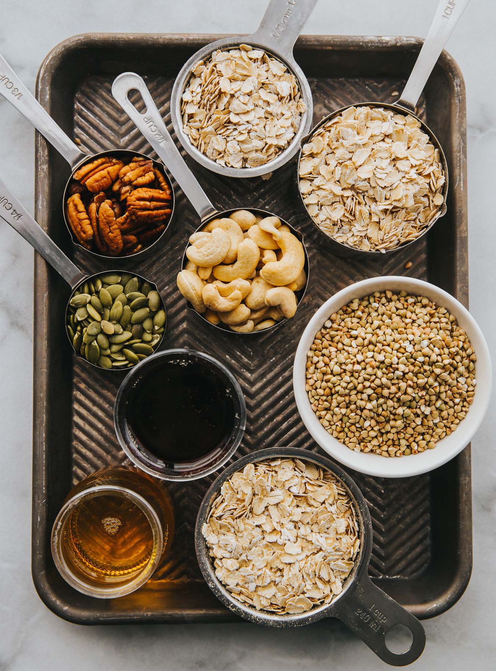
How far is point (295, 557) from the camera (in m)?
0.378
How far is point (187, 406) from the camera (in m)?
0.407
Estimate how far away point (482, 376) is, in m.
0.390
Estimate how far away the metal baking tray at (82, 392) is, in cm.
42.4
